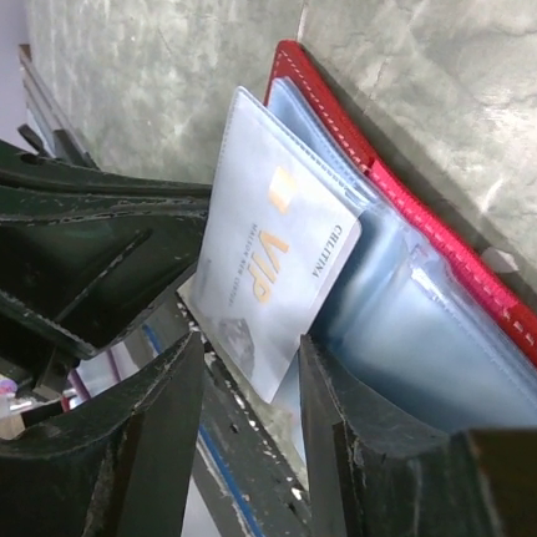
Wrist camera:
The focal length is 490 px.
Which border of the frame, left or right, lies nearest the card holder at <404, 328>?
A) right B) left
A
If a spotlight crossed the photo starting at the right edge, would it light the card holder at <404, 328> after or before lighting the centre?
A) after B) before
B
